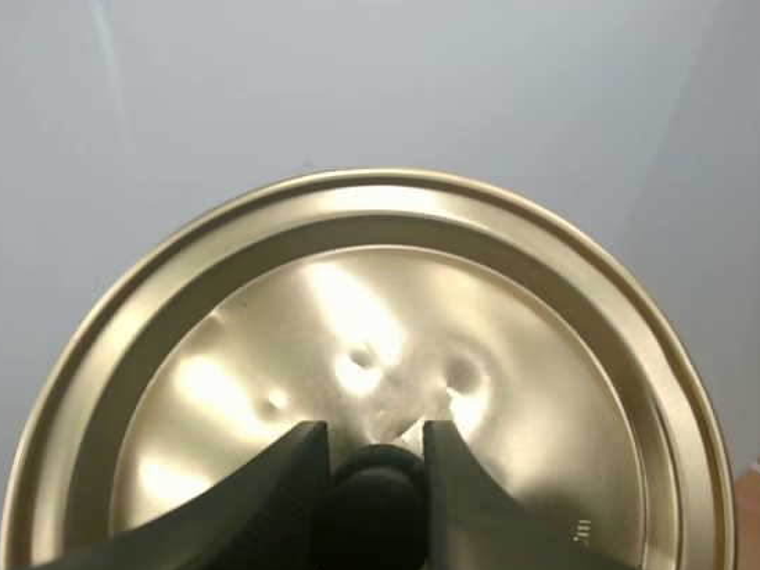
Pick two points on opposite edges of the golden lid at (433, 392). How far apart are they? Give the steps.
True size: about 15.7 cm
Endpoints: (62, 356), (714, 420)
Size in the image = sqrt((714 - 62)^2 + (420 - 356)^2) = 655 px
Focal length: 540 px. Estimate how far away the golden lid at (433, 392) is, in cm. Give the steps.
Depth = focal length * true size / size in the image = 540 * 15.7 / 655 = 12.9 cm
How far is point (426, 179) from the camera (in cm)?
13.6
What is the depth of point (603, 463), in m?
0.138
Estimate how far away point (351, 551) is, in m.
0.106
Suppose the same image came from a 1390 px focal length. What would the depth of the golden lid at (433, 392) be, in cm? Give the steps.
Depth = focal length * true size / size in the image = 1390 * 15.7 / 655 = 33.3 cm
